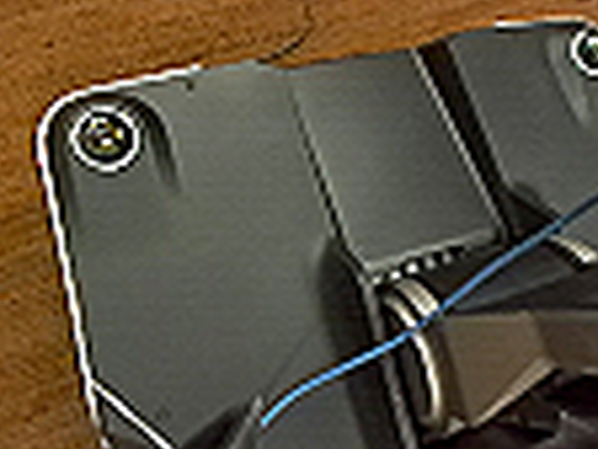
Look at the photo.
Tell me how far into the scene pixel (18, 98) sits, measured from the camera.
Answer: roughly 68.1 cm
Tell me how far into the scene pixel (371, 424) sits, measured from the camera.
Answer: roughly 38.7 cm
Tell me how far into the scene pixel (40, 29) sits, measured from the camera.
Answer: roughly 70.1 cm
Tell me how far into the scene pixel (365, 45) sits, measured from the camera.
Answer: roughly 79.6 cm
